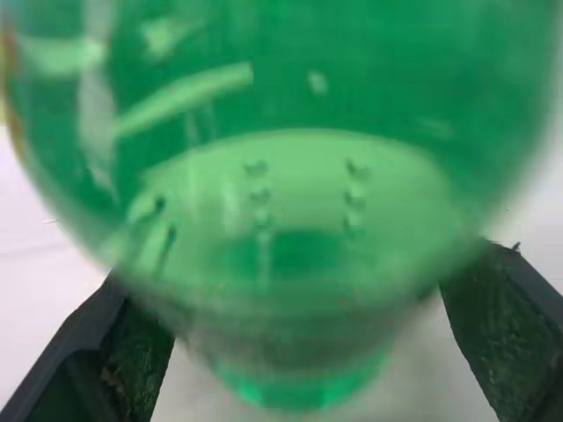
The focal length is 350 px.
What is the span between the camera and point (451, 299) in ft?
0.238

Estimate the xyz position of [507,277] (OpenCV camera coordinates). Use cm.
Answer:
(4.7, 1.4, 7.2)

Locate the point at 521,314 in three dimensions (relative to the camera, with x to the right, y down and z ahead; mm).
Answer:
(49, 21, 69)

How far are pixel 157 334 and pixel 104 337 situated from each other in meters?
0.016

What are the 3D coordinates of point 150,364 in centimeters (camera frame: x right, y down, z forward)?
(-2.8, 3.2, 7.3)

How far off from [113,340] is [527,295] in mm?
81

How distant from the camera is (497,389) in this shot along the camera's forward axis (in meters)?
0.067

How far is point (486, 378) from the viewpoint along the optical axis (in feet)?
0.230

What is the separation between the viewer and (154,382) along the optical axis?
73 millimetres

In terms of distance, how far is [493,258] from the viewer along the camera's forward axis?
0.065 metres

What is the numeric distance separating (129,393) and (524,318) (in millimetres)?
80

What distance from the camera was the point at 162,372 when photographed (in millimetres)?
78

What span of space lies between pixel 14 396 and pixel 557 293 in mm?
95

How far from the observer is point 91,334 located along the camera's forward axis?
62 millimetres

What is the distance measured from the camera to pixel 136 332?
0.069 metres

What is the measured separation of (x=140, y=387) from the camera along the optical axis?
6.9 centimetres
